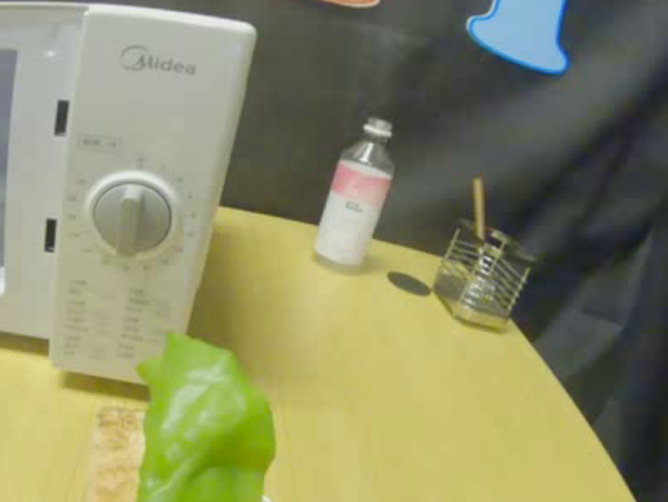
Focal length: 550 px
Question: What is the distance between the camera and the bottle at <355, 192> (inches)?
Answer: 23.4in

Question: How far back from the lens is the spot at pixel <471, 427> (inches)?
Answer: 16.1in

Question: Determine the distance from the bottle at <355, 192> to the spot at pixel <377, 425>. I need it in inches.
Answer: 12.1in

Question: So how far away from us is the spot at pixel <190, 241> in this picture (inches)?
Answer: 10.9in

